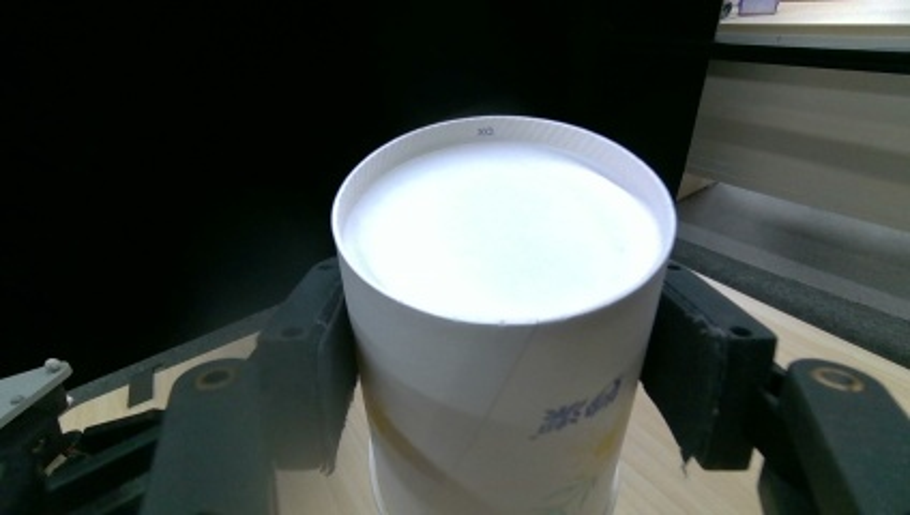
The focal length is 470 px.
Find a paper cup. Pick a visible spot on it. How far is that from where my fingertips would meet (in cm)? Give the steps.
Where the fingertips would meet: at (491, 284), depth ≈ 11.2 cm
Paper cup: at (503, 217), depth ≈ 8.1 cm
Ahead = object depth - fingertip depth = 8.1 - 11.2 = -3.1 cm
Right of the fingertips ≈ 0.0 cm
Down from the fingertips ≈ -1.3 cm
Total distance = √(ahead² + right² + down²) = √((-3.1)² + 0.0² + (-1.3)²) = 3.4 cm
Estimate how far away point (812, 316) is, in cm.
130.1
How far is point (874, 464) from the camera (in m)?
0.052
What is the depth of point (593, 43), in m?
1.052
